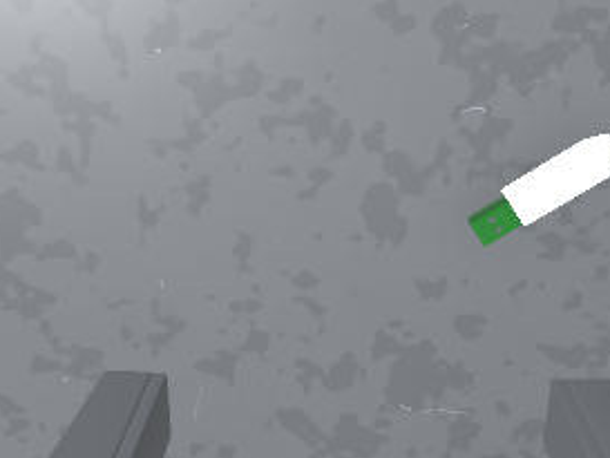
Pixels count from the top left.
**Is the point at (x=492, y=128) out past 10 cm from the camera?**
yes

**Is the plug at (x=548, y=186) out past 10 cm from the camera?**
yes

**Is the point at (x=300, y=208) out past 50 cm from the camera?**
no

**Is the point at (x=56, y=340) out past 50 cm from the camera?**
no

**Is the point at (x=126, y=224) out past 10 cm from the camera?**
yes

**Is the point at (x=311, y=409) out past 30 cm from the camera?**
no

